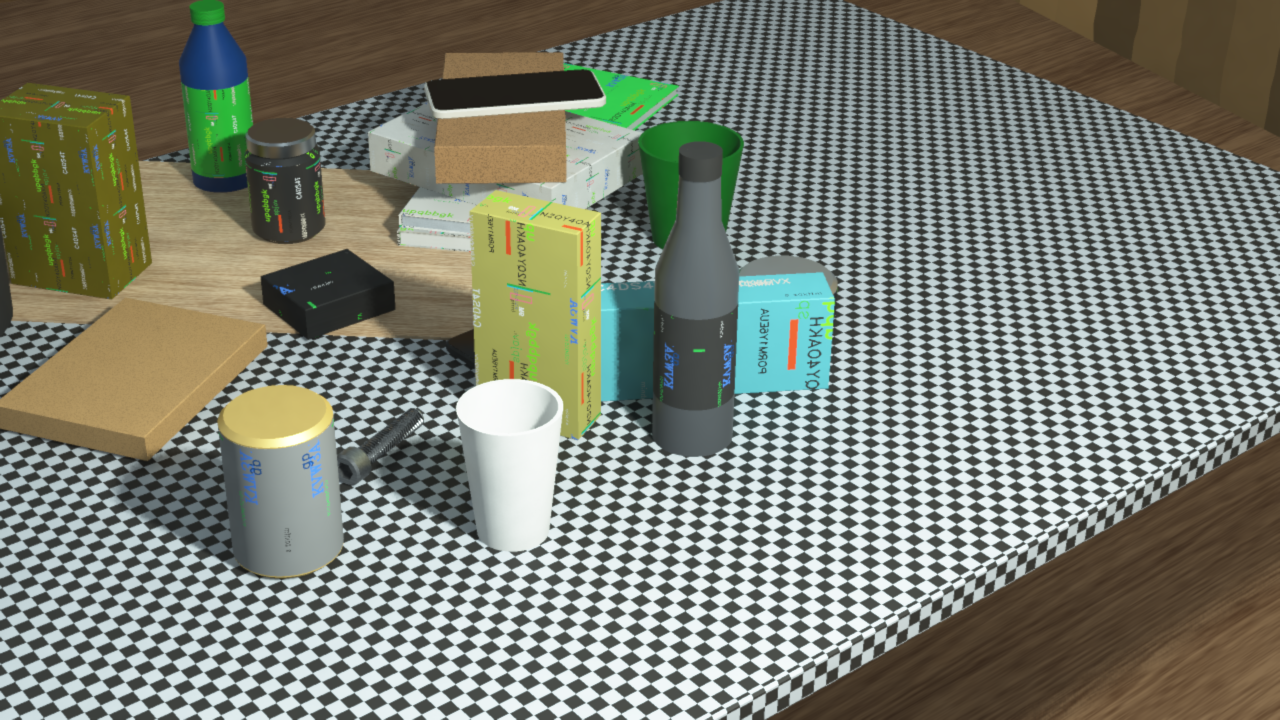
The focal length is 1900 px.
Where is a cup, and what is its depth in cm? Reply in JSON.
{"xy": [511, 459], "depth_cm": 123.8}
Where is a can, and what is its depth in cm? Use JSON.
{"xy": [281, 481], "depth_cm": 121.4}
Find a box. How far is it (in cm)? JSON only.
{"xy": [71, 191], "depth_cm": 153.4}
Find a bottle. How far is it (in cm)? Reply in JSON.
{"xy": [215, 101], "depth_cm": 171.2}
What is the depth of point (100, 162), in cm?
152.7
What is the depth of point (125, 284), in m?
1.595
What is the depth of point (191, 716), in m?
1.139
